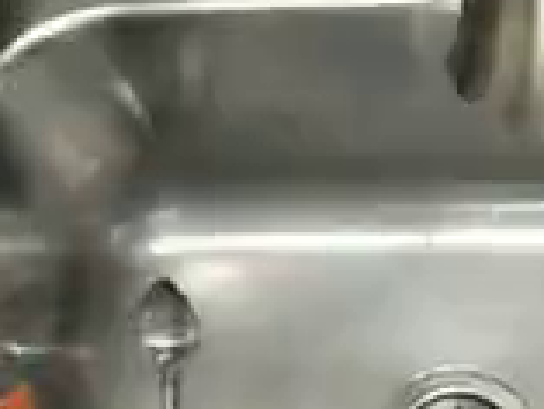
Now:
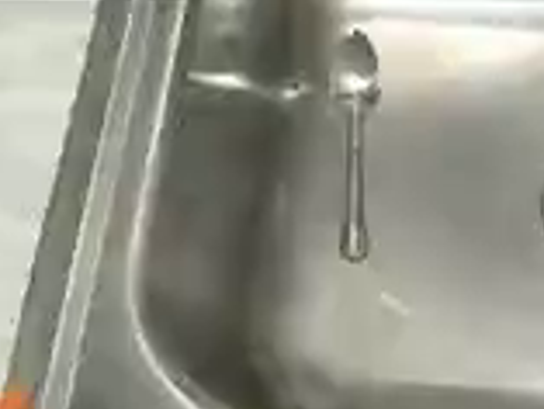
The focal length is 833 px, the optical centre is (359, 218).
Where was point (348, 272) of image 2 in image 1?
out of view
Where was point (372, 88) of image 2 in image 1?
[184, 342]
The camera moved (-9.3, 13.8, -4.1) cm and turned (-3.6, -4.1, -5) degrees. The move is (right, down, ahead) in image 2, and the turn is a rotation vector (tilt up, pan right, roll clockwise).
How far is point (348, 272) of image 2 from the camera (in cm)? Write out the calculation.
Same point in image 1: out of view, so can't triangulate
Estimated depth ≈ 57.3 cm
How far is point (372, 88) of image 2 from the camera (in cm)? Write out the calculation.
Same point in image 1: (184, 342)
Lens distortion: small
Without the rotation = (184, 342) rotated by (3.6, 4.1, 5) degrees = (239, 275)
Disparity in y = 275 − 88 = 187 px
Pixels from centre = 275 − 218 = 57 px
Depth = (focal length × move down − pixels from centre × move ahead) ÷ disparity = (833 × 13.8 − 57 × (-4.1)) ÷ 187 = (11495.4 − (-233.7)) ÷ 187 = 11729.1 ÷ 187 = 62.7 cm
